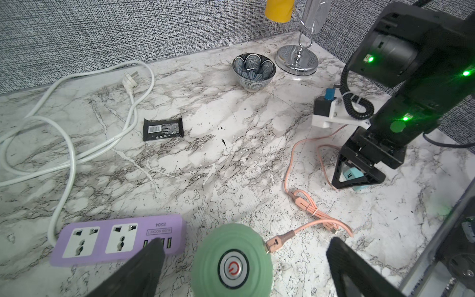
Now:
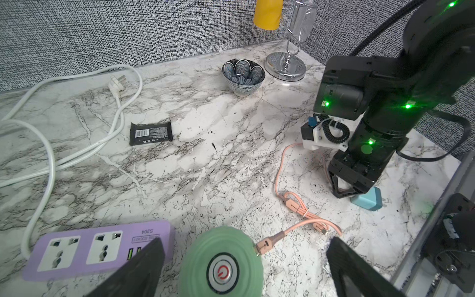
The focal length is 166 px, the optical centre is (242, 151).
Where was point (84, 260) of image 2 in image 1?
[104, 249]
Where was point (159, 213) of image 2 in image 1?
[172, 207]
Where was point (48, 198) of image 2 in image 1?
[70, 190]
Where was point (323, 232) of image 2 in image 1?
[333, 231]
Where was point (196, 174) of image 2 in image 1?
[206, 169]
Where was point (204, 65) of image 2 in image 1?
[215, 60]
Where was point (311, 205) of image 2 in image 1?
[321, 203]
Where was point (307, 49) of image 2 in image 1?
[320, 41]
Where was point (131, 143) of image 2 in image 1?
[144, 139]
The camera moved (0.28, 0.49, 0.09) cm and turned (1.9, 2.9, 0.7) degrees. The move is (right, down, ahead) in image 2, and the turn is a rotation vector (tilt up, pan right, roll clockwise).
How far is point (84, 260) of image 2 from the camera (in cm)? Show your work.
Same point in image 1: (104, 249)
Lens distortion: small, but non-square pixels can throw off triangulation
Depth ≈ 19.9 cm
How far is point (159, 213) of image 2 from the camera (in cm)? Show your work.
Same point in image 1: (172, 207)
Lens distortion: small
Without the rotation = (172, 207) rotated by (-1.9, -2.9, -0.7) degrees = (162, 216)
Parallax in x = 162 − 159 = 3 px, too small to triangulate
Depth ≈ 26.7 cm
